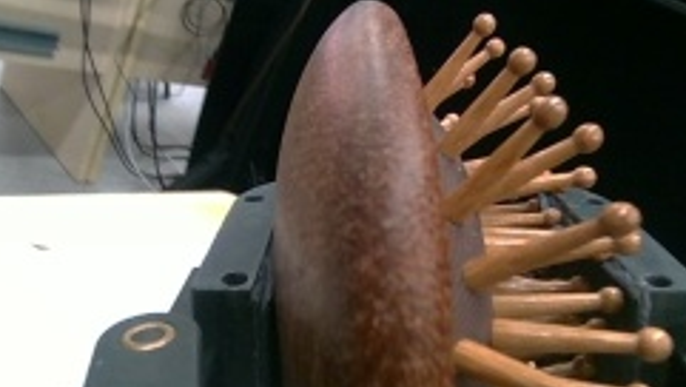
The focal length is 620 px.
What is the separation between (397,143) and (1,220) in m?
0.465

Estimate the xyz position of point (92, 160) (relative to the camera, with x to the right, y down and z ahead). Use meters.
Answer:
(-0.672, -0.088, 1.671)

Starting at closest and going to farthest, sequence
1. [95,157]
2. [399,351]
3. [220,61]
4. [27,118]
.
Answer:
[399,351]
[220,61]
[95,157]
[27,118]

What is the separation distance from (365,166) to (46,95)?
1904 millimetres

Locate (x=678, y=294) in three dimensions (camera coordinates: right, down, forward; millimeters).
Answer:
(45, 13, 81)

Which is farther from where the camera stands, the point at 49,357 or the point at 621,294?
the point at 49,357

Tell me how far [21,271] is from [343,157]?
39.6cm

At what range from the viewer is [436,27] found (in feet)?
4.514

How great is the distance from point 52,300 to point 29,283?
20 millimetres

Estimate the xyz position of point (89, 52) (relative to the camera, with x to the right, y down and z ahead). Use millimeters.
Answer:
(-607, -338, 1491)

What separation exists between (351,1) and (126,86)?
630 millimetres

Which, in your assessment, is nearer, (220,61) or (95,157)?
(220,61)

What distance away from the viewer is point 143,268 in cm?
45.8

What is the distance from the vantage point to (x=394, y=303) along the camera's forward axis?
0.210 ft

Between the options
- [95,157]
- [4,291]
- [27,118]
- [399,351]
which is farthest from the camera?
[27,118]

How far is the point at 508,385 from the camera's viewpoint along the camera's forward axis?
0.077 meters

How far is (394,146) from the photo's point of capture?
0.071 metres

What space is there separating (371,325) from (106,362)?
1.19 inches

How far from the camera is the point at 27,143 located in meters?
1.724

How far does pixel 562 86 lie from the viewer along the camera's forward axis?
1.183 metres

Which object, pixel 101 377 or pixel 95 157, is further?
pixel 95 157

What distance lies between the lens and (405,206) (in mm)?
68

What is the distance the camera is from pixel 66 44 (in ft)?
4.761
